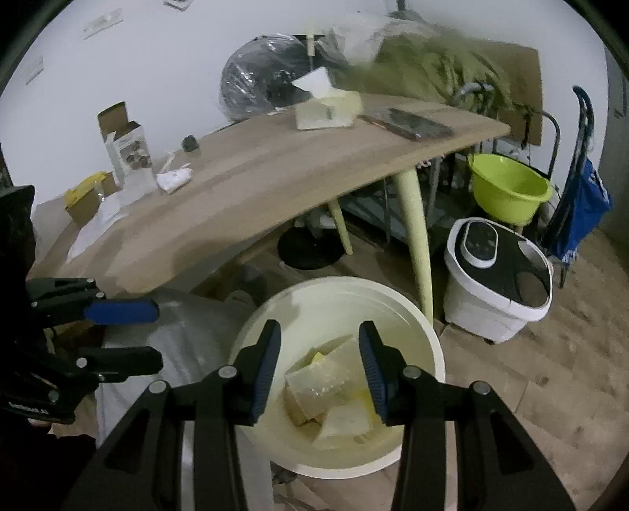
Which has the lower depth value, pixel column 443, row 93 or pixel column 279, row 431?

pixel column 279, row 431

What's the distance to pixel column 230, row 118 from the camera position (centimeters)? Number only.

81.2

What's the z-distance of pixel column 252, row 123 from the camera (centimeters)? Number only.

53.2

Could you estimate how far pixel column 261, row 428 is from the camera (centimeters)? Number only.

20.4

please estimate depth for pixel column 190, row 245
In centimeters, please. Number only.

18.6

